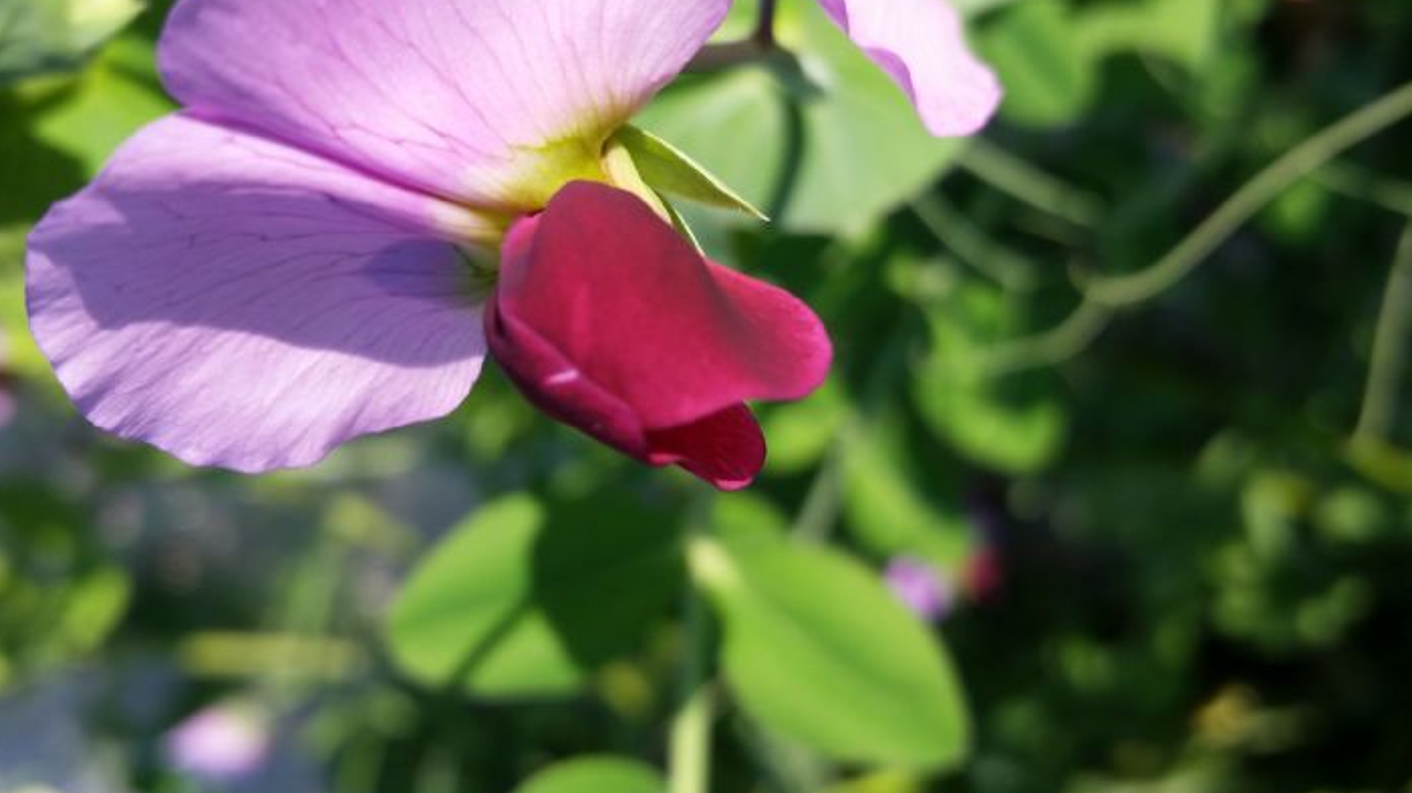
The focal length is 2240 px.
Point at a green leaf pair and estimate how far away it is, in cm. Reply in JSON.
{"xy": [633, 576], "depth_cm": 14.1}
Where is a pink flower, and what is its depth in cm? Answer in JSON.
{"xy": [419, 131], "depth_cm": 9.0}
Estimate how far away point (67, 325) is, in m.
0.088
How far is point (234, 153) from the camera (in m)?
0.087
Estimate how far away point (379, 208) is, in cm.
9.2
